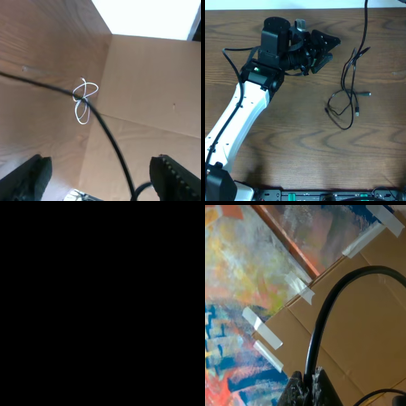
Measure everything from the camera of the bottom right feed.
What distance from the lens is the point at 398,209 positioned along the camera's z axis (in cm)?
85.5

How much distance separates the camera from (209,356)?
3.306ft

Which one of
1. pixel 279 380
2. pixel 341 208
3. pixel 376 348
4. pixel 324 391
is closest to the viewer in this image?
pixel 324 391

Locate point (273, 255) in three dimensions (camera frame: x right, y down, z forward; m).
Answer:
(-0.133, -0.210, 0.920)

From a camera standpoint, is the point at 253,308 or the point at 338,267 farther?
the point at 253,308

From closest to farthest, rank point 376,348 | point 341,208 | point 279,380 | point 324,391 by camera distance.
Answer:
point 324,391, point 341,208, point 376,348, point 279,380

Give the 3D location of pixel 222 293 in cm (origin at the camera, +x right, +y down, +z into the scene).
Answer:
(-36.7, -5.3, 95.6)

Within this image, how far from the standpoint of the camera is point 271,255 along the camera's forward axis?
921 mm

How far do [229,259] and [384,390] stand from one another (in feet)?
2.95

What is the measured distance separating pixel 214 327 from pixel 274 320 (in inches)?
11.13

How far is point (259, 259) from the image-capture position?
926mm

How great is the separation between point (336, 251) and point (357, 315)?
28.1 cm

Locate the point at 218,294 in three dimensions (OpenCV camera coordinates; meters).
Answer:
(-0.386, -0.047, 0.958)

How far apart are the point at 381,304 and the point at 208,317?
76.2cm

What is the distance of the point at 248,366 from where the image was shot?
100.7 cm

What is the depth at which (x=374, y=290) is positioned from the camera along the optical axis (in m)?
0.91

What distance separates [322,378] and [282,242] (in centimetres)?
88.6

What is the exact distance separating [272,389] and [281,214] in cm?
77.9

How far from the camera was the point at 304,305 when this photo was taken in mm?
938

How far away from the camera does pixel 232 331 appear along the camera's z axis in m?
0.98

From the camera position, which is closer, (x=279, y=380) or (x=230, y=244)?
(x=230, y=244)

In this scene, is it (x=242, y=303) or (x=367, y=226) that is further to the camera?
(x=242, y=303)

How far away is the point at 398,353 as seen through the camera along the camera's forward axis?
3.109ft
